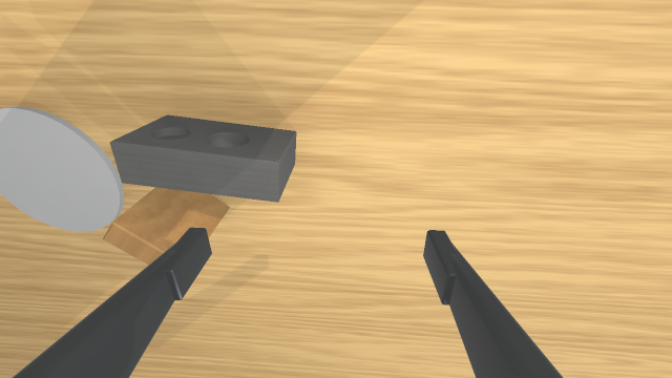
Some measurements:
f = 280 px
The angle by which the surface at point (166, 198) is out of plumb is 0 degrees.
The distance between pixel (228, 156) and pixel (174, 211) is 2.3 in.
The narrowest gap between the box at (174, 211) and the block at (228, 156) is 0.6 in.
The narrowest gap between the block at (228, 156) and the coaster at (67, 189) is 1.7 in.
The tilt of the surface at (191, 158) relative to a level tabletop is 1 degree.
